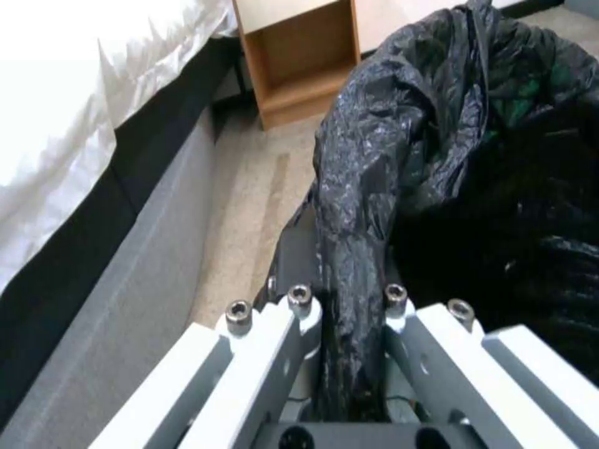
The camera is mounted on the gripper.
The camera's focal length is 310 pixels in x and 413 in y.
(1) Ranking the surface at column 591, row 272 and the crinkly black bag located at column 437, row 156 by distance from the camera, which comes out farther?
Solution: I think the surface at column 591, row 272.
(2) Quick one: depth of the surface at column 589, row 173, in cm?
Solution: Around 17.3 cm.
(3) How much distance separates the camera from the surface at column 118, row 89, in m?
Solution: Estimated at 0.454 m.
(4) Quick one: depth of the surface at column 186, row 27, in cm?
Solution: About 70.5 cm.
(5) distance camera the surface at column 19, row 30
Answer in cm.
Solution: About 30.1 cm.
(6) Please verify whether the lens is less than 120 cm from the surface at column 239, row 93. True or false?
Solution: false
